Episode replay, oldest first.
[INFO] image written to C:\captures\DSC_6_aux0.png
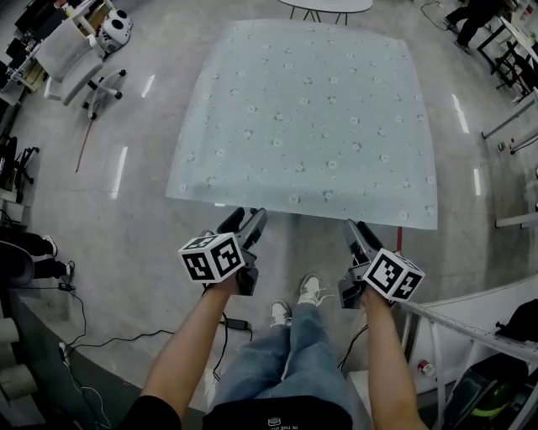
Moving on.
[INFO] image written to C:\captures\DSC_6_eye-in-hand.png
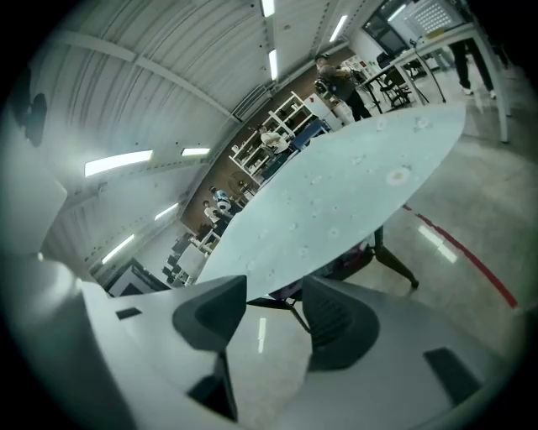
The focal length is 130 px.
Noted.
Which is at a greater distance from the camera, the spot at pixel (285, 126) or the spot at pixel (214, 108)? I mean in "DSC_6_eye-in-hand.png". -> the spot at pixel (285, 126)
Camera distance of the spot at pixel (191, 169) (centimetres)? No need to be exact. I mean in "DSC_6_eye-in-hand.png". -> about 418cm
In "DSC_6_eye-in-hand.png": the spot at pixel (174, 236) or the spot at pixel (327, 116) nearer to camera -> the spot at pixel (327, 116)
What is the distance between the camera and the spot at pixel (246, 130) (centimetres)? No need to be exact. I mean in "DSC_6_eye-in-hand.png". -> about 416cm
